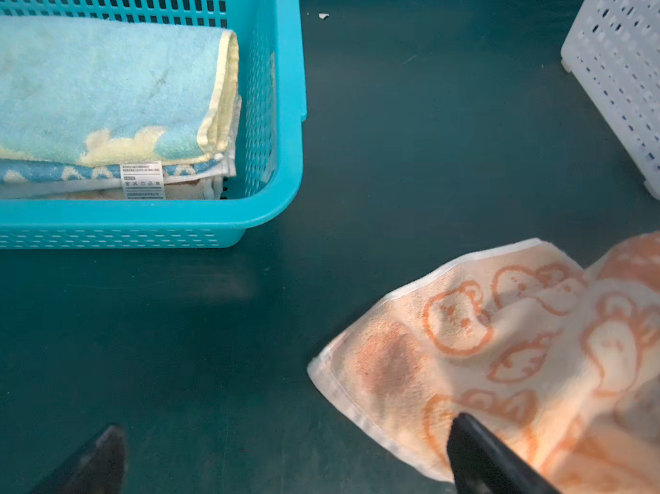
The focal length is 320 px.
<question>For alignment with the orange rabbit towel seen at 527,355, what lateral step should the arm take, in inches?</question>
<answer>Right by 6.5 inches</answer>
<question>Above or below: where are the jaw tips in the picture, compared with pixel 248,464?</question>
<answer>Above</answer>
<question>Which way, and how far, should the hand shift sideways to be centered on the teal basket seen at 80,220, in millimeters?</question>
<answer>Left by 90 millimeters</answer>
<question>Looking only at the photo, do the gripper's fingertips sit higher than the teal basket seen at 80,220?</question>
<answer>No</answer>
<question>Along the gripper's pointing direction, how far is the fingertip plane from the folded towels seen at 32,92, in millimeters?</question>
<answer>Approximately 190 millimeters</answer>
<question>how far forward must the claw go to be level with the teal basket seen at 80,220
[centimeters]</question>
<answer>Approximately 7.0 centimeters</answer>
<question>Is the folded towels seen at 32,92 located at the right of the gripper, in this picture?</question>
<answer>No</answer>
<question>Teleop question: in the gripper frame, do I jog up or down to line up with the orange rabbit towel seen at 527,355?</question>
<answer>Down</answer>
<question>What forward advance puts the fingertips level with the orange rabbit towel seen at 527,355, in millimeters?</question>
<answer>Approximately 97 millimeters</answer>
